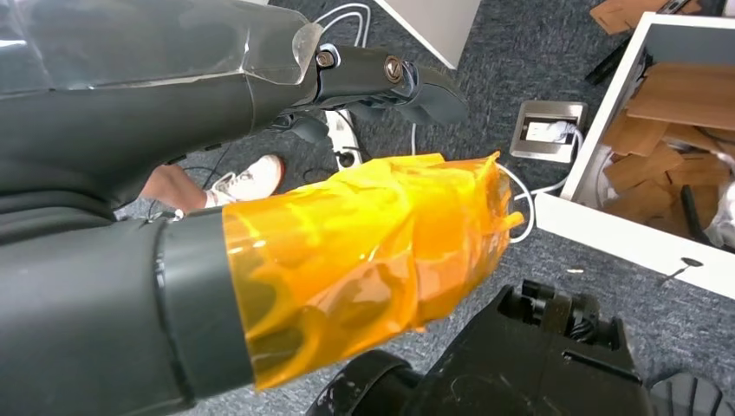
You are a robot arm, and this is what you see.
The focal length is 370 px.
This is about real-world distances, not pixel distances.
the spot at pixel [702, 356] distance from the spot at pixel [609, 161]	30.6 cm
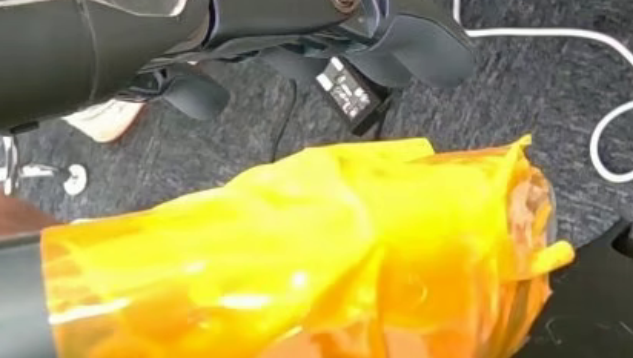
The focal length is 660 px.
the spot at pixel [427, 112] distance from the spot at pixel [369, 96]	7.8 cm
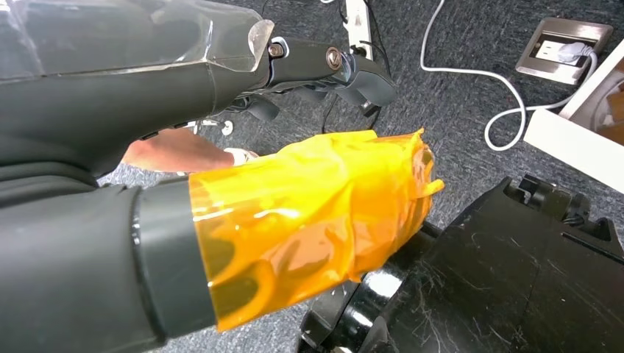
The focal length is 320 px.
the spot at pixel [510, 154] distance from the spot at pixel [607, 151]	16.1 cm
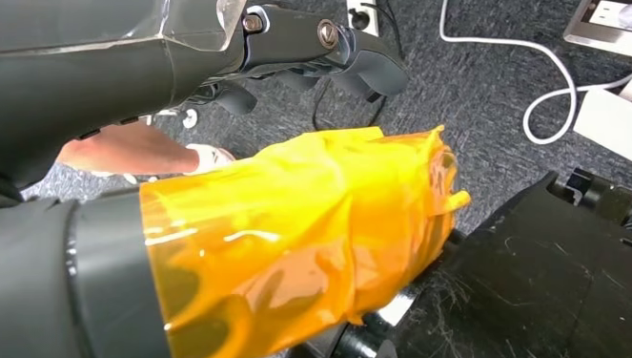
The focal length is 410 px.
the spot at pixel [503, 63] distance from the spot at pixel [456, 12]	13.5 cm
